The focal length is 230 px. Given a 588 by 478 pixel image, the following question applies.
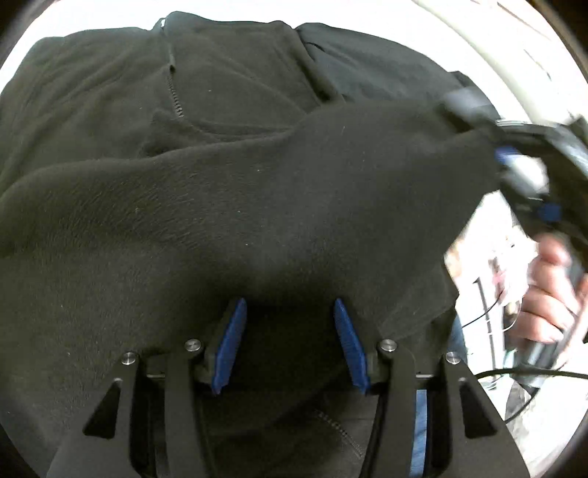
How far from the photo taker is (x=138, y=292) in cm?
10.2

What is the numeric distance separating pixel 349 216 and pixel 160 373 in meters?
0.123

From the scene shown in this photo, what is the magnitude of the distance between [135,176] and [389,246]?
0.525 feet

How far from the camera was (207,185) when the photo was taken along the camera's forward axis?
12.4 centimetres

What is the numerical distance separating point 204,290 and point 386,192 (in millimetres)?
119

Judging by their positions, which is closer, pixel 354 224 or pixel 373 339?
pixel 373 339

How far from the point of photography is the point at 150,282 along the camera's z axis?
0.106 meters

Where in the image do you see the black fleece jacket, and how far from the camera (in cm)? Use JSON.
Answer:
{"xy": [228, 176], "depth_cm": 12.9}

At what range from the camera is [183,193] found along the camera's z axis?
0.384 feet

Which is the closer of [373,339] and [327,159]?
[373,339]

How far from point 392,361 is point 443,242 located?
0.101 meters

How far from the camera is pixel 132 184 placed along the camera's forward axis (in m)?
0.107

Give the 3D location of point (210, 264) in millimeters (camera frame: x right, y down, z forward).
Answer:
(-43, 10, 118)

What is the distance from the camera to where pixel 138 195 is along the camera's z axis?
10.8cm

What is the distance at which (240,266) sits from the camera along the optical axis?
0.123 meters

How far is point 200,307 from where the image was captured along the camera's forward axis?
113 millimetres

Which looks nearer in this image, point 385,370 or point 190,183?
point 385,370

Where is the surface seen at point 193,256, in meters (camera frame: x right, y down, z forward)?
(-0.053, 0.005, 0.116)
